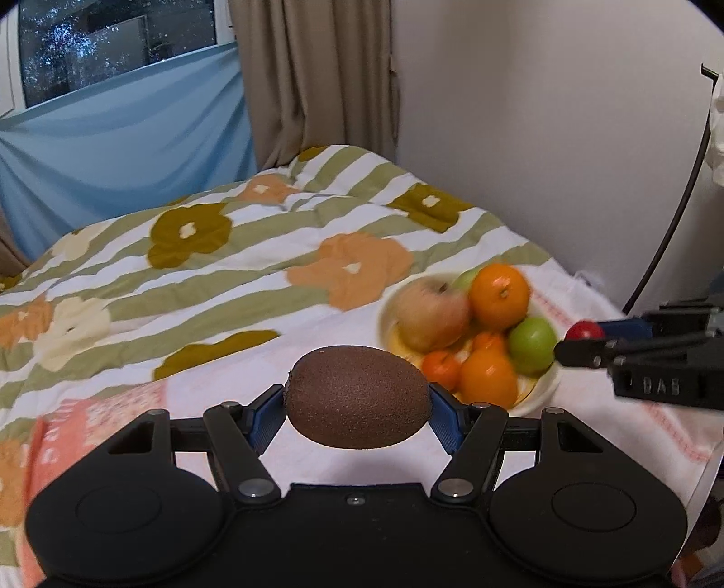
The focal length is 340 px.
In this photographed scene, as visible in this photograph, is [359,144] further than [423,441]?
Yes

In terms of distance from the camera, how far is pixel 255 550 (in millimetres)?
44

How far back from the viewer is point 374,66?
1.129 metres

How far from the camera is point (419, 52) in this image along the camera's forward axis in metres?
1.009

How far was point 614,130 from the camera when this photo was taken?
0.577 metres

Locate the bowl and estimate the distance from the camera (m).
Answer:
(387, 316), 0.343 m

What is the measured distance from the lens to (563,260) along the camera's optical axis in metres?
0.916

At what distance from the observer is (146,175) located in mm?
1099

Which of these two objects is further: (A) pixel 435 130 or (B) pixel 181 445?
(A) pixel 435 130

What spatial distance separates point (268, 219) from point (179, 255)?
25.0 centimetres

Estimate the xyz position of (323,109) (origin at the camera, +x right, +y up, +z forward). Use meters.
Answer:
(-0.123, 0.762, 1.086)

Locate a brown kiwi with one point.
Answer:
(357, 397)

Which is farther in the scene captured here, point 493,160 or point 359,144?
point 359,144

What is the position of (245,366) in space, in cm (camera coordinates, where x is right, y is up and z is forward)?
(-11.4, -5.3, 33.1)

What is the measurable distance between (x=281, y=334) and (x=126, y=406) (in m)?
0.343

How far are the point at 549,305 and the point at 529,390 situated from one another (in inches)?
6.09

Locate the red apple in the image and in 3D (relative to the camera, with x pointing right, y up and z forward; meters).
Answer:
(584, 331), at (0.144, -0.011, 0.178)

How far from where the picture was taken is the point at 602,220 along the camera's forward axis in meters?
0.732

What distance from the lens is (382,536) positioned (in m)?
0.049

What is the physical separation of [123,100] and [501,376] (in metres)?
1.469
